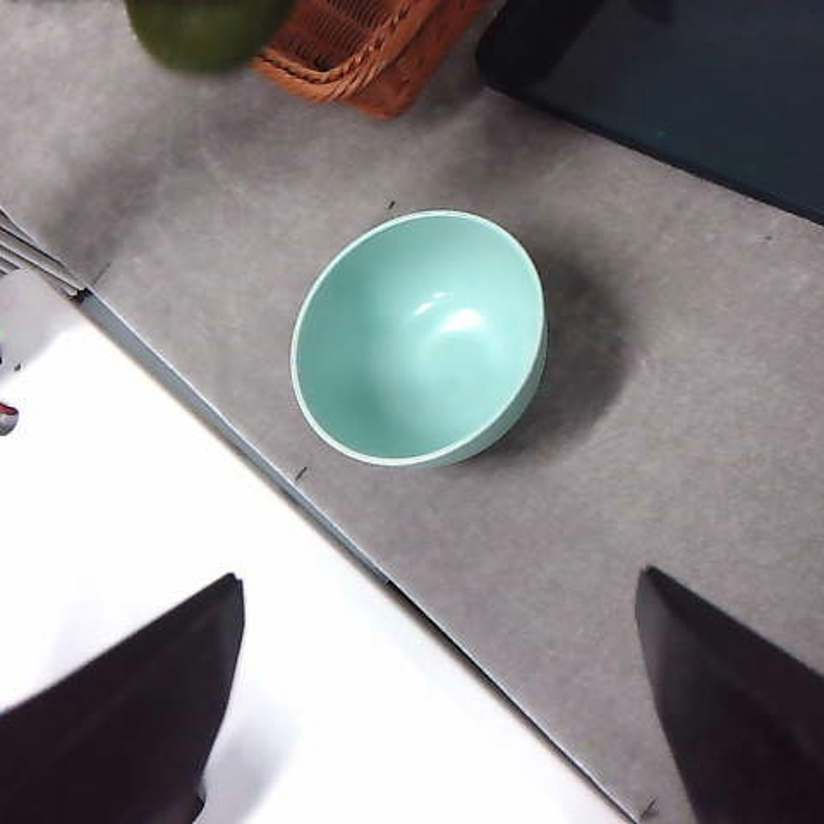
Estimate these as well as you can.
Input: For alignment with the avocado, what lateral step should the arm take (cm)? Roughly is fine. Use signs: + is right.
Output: -7
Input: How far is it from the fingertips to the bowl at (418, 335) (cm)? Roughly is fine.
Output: 28
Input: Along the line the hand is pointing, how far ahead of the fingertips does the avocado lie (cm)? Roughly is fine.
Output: 15
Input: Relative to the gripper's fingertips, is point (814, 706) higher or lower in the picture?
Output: lower
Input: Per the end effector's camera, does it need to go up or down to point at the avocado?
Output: up
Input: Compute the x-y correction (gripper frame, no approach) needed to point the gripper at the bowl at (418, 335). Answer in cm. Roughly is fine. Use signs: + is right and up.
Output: [-1, -3]
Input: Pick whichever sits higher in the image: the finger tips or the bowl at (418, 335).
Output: the bowl at (418, 335)
